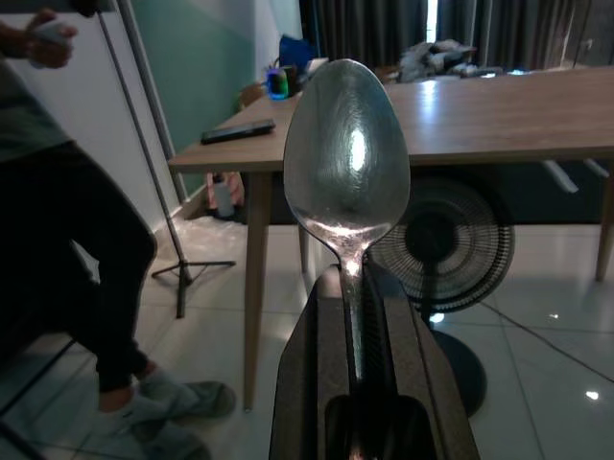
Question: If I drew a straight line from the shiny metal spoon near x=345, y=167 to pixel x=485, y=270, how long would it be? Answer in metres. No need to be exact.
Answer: ~0.76 metres

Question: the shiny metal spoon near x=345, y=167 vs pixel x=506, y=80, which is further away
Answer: pixel x=506, y=80

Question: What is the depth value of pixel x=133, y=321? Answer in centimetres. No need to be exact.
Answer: ~93 centimetres

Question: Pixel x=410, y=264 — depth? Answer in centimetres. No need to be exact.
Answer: ~82 centimetres

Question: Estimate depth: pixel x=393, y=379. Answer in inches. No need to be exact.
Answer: ~3 inches

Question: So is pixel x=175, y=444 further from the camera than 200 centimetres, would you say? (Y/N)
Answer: N

